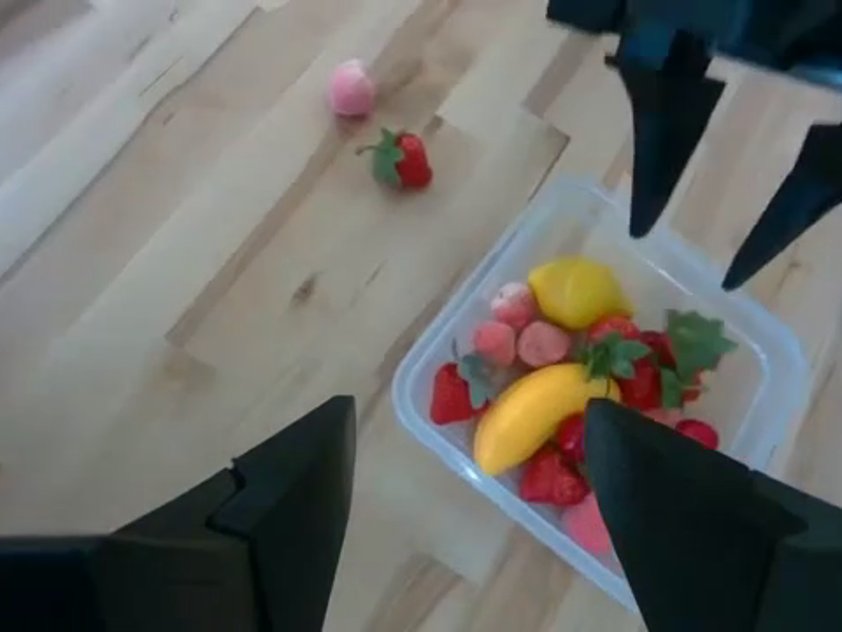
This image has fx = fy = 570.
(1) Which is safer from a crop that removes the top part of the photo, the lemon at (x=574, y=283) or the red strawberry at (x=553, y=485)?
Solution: the red strawberry
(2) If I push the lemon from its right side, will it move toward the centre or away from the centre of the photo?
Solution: toward the centre
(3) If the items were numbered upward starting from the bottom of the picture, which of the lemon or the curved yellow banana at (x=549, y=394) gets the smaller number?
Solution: the curved yellow banana
